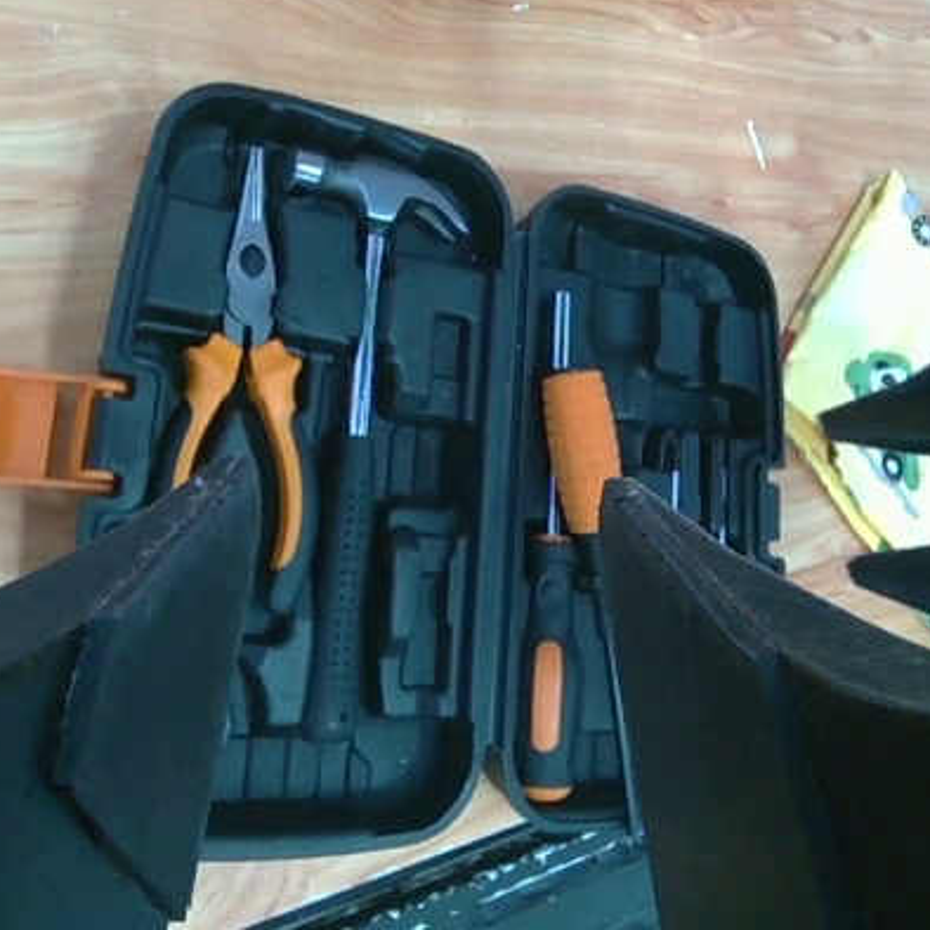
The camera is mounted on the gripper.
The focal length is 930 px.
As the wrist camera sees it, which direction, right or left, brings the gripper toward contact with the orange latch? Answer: left
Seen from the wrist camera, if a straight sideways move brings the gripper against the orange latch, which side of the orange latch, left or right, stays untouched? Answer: left
